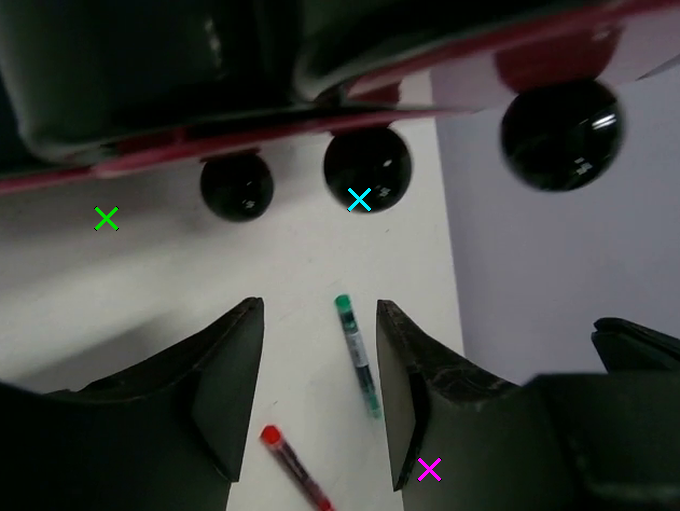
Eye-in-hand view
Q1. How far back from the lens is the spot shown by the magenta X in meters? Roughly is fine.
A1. 0.07 m

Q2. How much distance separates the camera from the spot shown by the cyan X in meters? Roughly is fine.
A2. 0.14 m

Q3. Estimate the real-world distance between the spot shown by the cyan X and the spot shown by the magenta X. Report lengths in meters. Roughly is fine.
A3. 0.09 m

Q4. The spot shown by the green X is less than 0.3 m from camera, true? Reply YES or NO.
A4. YES

